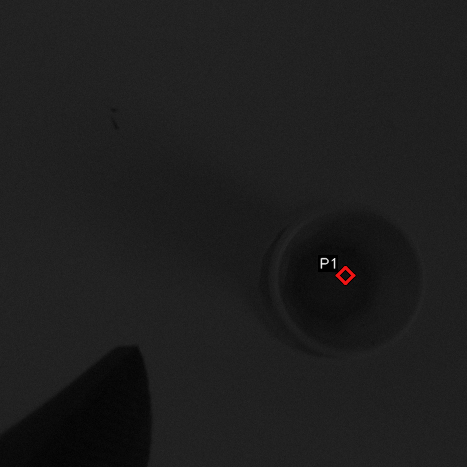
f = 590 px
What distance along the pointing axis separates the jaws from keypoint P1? 21.1 cm
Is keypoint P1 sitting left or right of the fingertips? right
